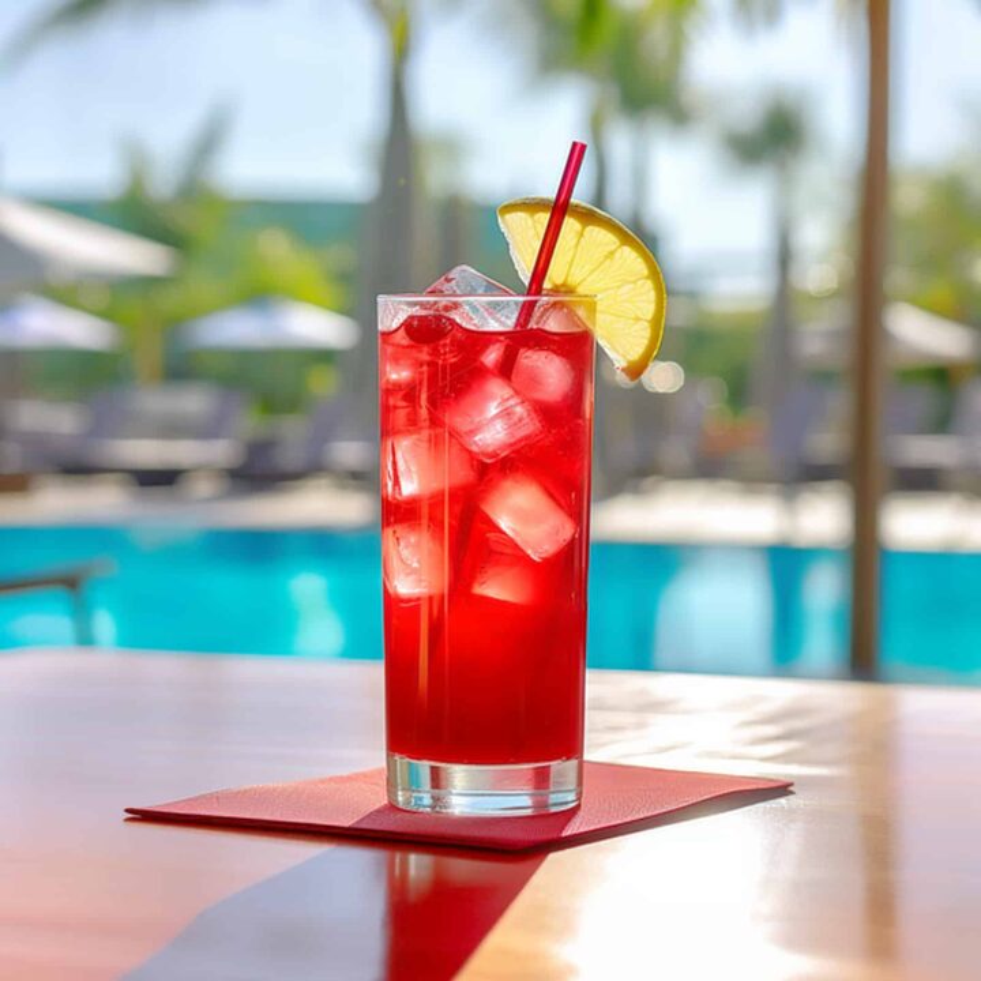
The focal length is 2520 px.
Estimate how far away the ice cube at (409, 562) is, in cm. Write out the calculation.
Opposite edges: (413, 524), (413, 599)
Actual span ≈ 2.3 cm
Apparent span = 599 - 524 = 75 px
Depth = focal length × actual span / apparent span = 2520 × 2.3 / 75 = 77.3 cm
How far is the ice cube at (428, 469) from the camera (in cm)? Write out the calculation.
Opposite edges: (380, 464), (476, 465)
Actual span ≈ 2.9 cm
Apparent span = √((476 - 380)² + (465 - 464)²) = 96 px
Depth = focal length × actual span / apparent span = 2520 × 2.9 / 96 = 76.1 cm
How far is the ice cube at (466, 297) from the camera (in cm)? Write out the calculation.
Opposite edges: (434, 281), (512, 325)
Actual span ≈ 2.7 cm
Apparent span = √((512 - 434)² + (325 - 281)²) = 90 px
Depth = focal length × actual span / apparent span = 2520 × 2.7 / 90 = 75.6 cm
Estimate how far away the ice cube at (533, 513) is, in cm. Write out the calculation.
Opposite edges: (494, 483), (561, 549)
Actual span ≈ 2.9 cm
Apparent span = √((561 - 494)² + (549 - 483)²) = 94 px
Depth = focal length × actual span / apparent span = 2520 × 2.9 / 94 = 77.7 cm
